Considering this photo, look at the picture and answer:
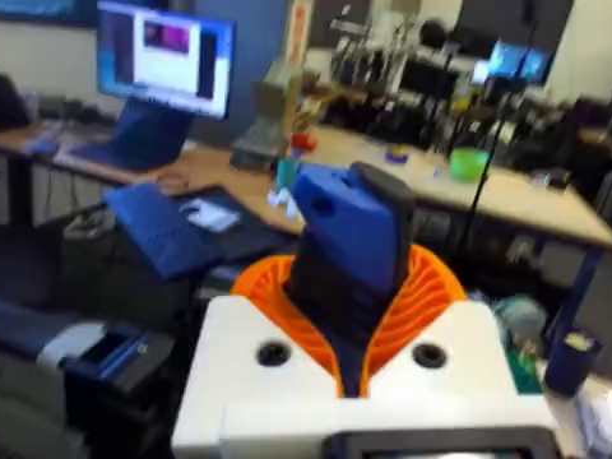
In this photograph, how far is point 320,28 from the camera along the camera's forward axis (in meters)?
5.310

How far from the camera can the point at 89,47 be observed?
8.348 feet

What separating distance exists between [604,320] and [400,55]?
143.80 inches

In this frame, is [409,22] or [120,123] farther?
[409,22]

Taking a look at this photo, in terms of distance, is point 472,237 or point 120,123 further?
point 472,237

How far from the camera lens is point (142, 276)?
269.0 cm

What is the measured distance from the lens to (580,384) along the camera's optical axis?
755mm

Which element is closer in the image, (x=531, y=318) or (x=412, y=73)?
(x=531, y=318)

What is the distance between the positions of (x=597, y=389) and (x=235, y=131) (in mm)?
2056

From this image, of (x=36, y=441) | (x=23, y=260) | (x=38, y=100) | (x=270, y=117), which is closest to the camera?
(x=36, y=441)

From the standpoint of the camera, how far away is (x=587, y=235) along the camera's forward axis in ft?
6.776

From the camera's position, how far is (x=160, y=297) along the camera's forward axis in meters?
2.536

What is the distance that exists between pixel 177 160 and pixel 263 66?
863 mm

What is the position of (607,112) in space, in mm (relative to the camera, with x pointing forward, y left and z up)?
(5841, -3952, 1533)

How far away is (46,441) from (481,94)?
5.889 m

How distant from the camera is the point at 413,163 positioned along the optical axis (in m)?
2.633

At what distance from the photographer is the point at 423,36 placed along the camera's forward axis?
17.393 feet

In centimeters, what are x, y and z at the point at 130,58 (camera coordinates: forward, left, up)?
(194.6, 71.3, 70.2)

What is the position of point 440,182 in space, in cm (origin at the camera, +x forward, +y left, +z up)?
(237.2, -69.7, 24.1)

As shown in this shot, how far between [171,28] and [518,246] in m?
2.299

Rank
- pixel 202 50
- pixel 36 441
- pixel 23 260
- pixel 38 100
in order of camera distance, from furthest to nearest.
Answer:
pixel 38 100
pixel 202 50
pixel 23 260
pixel 36 441

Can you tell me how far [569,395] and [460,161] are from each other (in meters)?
1.926

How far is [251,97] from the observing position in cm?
243.6
